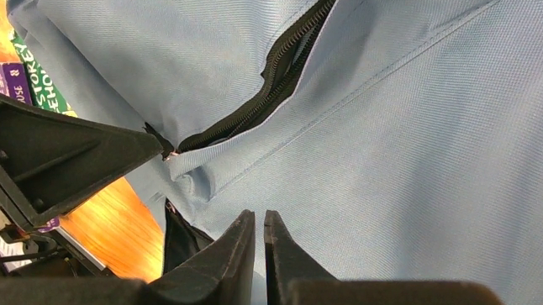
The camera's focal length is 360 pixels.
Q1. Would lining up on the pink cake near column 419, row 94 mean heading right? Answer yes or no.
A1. I don't see a pink cake.

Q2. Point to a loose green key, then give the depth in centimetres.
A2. This image doesn't seem to have a loose green key in it.

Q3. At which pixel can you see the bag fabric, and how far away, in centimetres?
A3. column 466, row 139, 18.1 cm

